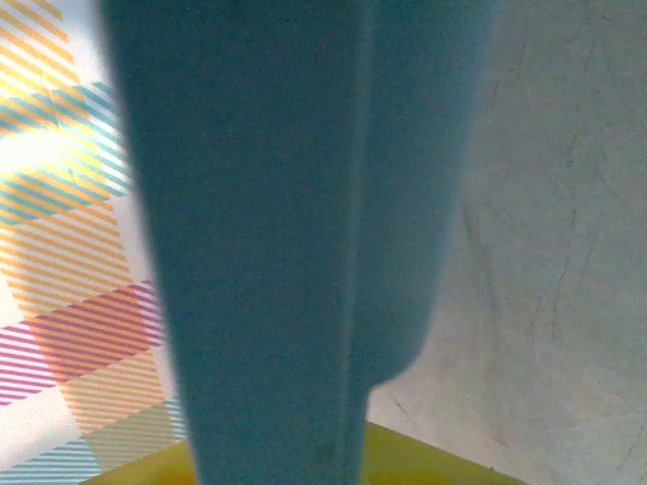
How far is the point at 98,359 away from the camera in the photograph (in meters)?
0.443

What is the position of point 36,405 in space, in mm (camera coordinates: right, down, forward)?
(-261, 149, 433)

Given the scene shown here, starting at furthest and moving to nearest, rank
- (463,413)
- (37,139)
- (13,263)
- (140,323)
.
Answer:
(140,323) > (13,263) > (37,139) > (463,413)

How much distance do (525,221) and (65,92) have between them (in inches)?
11.27

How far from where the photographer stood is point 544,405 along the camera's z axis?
0.167 m

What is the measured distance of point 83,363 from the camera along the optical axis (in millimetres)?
436

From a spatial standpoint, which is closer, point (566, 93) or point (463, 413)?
point (566, 93)

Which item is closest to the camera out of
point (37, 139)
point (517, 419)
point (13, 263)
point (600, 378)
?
point (600, 378)

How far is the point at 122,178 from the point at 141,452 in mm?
356

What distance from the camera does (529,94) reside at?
0.444 feet

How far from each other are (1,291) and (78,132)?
0.137 m

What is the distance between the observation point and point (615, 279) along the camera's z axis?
13.2 centimetres

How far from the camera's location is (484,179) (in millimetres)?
157

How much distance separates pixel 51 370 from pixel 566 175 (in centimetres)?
43.6

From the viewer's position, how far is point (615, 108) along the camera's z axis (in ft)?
0.387

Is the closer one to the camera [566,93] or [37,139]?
[566,93]

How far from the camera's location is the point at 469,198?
6.51 inches

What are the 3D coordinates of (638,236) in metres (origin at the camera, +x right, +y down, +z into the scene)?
(0.075, -0.001, 0.123)

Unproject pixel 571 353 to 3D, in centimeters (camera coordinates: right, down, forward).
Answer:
(7.3, 3.3, 15.1)

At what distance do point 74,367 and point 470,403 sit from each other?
36.9 cm

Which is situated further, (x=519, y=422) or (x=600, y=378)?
(x=519, y=422)

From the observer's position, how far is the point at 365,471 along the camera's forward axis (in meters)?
0.069

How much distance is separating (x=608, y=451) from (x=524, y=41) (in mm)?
119
